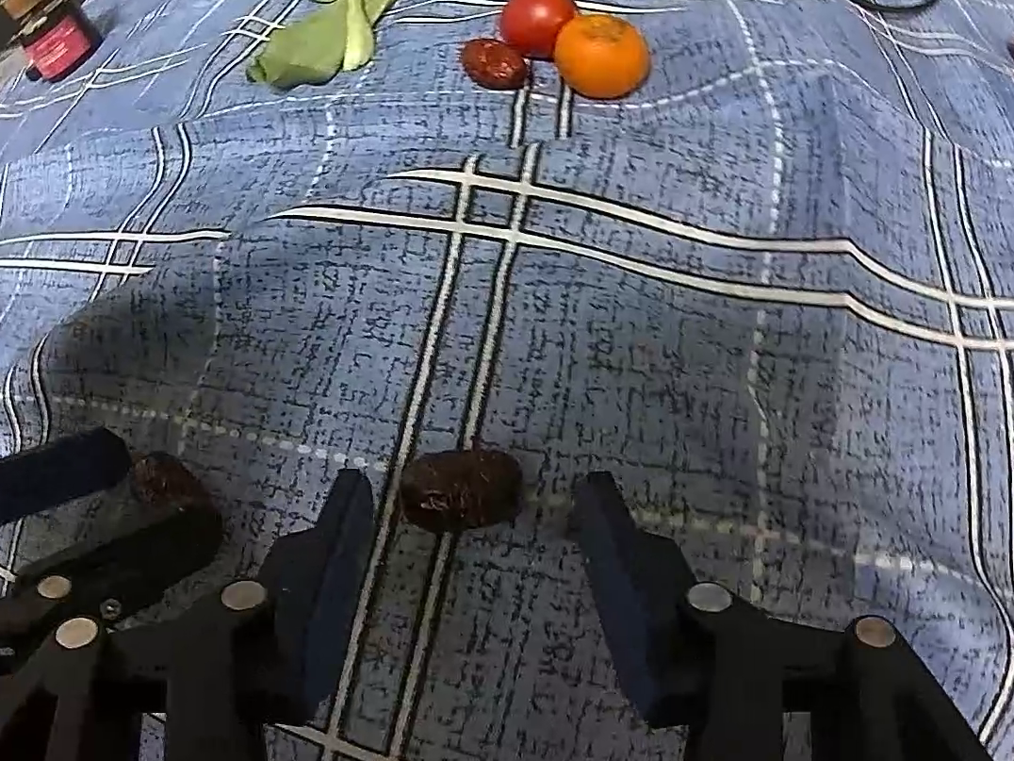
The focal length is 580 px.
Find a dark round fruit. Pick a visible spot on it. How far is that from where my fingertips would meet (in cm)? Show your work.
Where the fingertips would meet: pixel (475, 492), depth: about 12.9 cm
Dark round fruit: pixel (455, 489), depth: about 12.0 cm
Ahead = object depth - fingertip depth = 12.0 - 12.9 = -0.9 cm
Right of the fingertips: about -0.4 cm
Down from the fingertips: about -0.3 cm
Total distance = sqrt(ahead^2 + right^2 + down^2) = sqrt((-0.9)^2 + (-0.4)^2 + (-0.3)^2) = 1.0 cm
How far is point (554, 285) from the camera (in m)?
0.153
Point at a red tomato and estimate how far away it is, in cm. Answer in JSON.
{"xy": [533, 17], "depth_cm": 19.1}
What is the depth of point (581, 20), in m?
0.178
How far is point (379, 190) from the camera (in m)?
0.158
